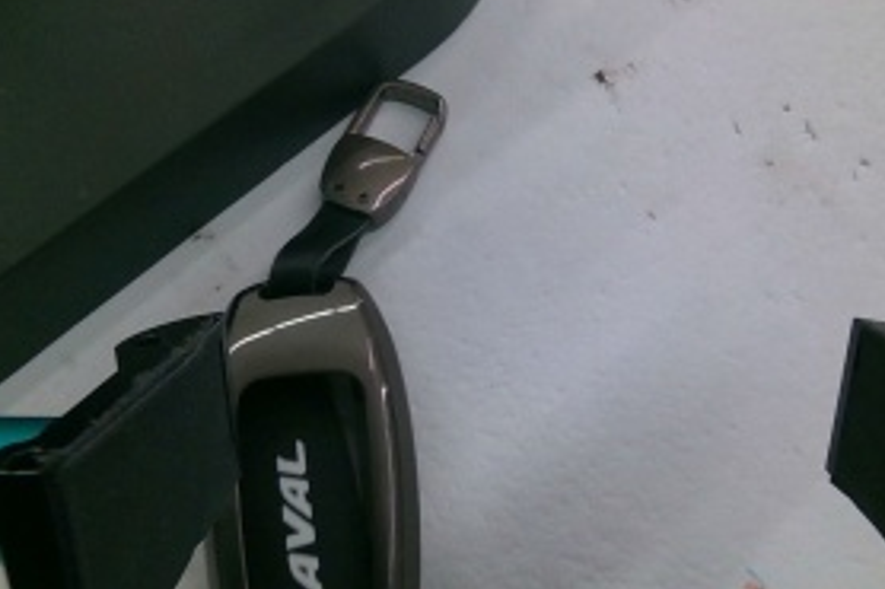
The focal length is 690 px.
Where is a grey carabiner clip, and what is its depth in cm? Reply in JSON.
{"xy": [374, 170], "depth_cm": 16.8}
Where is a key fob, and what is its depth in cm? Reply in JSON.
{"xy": [313, 542], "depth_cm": 13.6}
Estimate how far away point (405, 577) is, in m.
0.132
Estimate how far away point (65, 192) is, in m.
0.171
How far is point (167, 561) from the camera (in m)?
0.076
